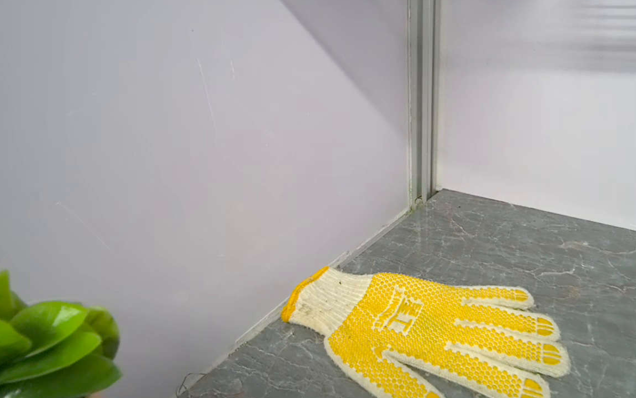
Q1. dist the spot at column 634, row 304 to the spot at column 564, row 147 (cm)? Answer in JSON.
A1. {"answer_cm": 21.9}

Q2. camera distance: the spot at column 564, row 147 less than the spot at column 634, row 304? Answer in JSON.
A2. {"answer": false}

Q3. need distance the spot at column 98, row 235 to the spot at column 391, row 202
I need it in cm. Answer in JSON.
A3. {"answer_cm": 37.6}

